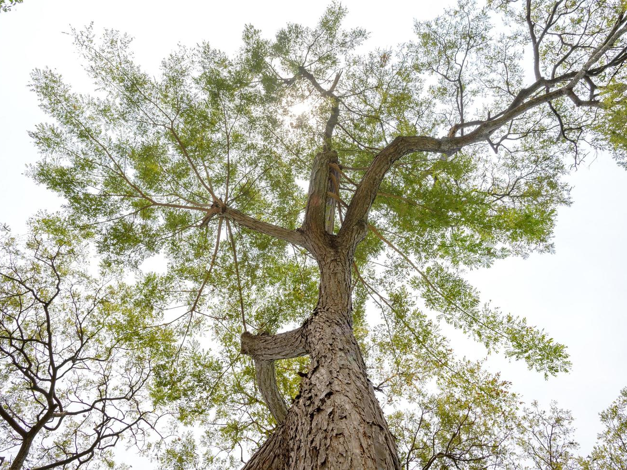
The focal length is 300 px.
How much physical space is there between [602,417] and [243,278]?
649 centimetres

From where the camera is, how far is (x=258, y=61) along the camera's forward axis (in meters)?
5.82

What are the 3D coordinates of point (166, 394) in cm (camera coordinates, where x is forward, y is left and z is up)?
(440, 212, -231)

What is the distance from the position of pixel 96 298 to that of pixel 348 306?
5478 mm

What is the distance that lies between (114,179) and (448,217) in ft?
17.7

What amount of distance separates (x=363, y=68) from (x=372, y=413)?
6.05m

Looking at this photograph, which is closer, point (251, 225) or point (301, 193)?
point (251, 225)

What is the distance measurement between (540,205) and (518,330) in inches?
105

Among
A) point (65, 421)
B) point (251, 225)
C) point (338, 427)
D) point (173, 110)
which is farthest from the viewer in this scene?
point (65, 421)

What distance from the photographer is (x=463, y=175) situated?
18.0ft

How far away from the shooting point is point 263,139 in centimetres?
581

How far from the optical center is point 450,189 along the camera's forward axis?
4769mm

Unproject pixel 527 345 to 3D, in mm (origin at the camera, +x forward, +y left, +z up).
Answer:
(3728, -2742, -1410)

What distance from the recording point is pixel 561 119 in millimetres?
5666

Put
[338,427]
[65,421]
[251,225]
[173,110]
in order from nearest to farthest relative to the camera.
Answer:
[338,427] → [251,225] → [173,110] → [65,421]

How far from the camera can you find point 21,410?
5.90 metres

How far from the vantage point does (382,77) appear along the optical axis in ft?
18.8

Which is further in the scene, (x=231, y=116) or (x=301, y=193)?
(x=301, y=193)

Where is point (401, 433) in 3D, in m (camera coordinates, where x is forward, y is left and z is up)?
(4.72, -1.41, -3.17)

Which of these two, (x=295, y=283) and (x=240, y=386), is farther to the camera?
(x=295, y=283)

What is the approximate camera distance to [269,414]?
4723mm

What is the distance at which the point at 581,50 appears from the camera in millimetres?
5119

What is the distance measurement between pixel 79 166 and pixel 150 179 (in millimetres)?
985
